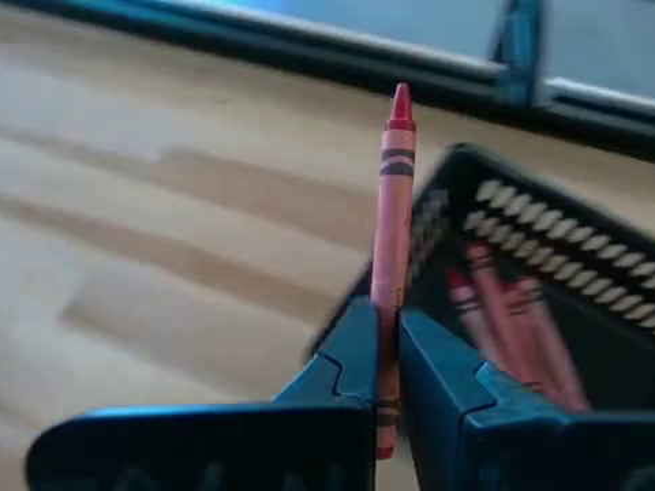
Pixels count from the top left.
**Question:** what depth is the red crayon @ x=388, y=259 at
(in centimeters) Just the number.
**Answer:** 10.1

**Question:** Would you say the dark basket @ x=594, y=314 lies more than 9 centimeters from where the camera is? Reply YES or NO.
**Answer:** YES

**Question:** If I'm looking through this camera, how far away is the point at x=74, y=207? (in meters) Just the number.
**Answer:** 0.261

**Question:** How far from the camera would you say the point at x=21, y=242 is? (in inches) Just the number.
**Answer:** 10.1

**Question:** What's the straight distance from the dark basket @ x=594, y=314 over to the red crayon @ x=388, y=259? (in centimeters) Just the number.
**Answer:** 15.3

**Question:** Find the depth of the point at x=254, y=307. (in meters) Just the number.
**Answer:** 0.227

